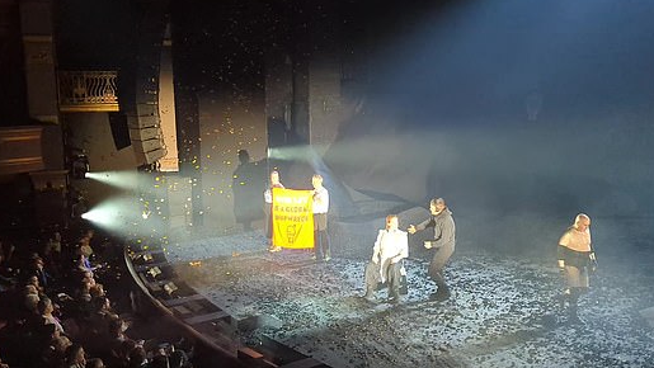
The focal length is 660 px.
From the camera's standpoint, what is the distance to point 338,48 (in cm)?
1851

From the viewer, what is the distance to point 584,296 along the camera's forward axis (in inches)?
473

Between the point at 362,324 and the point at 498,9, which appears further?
the point at 498,9

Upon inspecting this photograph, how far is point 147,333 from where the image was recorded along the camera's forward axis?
32.0ft

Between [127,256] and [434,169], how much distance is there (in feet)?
31.7

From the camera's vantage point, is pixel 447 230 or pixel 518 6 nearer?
pixel 447 230

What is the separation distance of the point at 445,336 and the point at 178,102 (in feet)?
32.3

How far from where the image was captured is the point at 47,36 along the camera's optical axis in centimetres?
1409

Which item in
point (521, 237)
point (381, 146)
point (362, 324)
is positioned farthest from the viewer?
point (381, 146)

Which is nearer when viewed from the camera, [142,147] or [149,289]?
[149,289]

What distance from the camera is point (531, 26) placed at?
792 inches

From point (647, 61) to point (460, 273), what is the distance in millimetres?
9617

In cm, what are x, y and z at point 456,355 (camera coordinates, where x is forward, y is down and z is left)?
(949, 248, -187)

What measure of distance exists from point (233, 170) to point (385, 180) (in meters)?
4.42

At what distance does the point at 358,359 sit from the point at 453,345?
1487 mm

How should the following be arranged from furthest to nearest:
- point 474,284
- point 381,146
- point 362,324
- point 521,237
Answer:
point 381,146 > point 521,237 > point 474,284 > point 362,324

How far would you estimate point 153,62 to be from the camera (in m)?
17.0

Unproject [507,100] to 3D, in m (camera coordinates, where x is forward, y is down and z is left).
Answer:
(20.24, -2.53, -5.50)

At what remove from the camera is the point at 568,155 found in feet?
63.9

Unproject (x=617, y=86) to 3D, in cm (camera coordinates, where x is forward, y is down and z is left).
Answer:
(1907, -279, -836)

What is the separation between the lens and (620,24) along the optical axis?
1899 cm

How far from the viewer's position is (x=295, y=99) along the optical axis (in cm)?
1825

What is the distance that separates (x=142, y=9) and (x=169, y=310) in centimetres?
923
